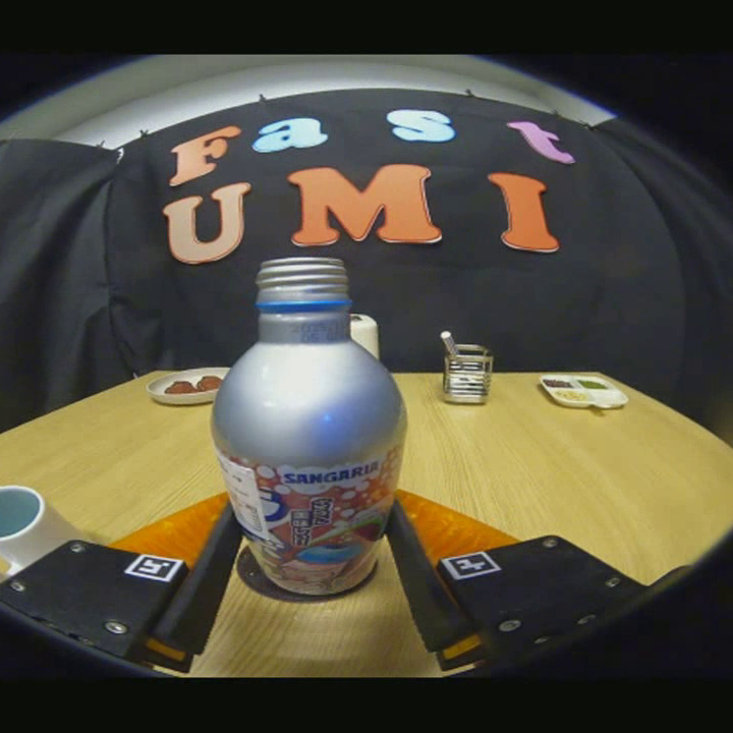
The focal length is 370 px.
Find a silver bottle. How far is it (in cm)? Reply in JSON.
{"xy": [307, 407], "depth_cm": 8.6}
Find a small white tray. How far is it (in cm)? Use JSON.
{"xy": [582, 390], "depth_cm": 45.0}
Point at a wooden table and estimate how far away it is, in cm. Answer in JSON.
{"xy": [560, 468], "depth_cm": 26.2}
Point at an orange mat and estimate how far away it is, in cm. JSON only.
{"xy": [458, 529], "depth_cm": 10.1}
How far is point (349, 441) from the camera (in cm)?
8.6
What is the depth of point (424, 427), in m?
0.41
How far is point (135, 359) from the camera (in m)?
1.13
